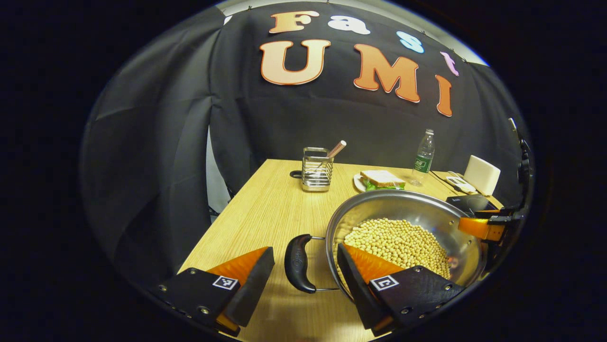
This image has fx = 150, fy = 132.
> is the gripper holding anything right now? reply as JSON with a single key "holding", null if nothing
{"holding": null}
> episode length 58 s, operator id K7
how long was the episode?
58 s
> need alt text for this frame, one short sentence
Fisheye view of a wooden table with a metal pot of pale round beans, a sandwich and a bottle.
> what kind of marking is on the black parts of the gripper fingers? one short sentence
Each finger has a small square black-and-white marker on it.
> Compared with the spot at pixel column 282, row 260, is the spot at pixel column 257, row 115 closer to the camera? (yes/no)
no
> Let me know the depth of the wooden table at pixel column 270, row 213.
~0.278 m
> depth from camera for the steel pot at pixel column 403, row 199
~0.244 m
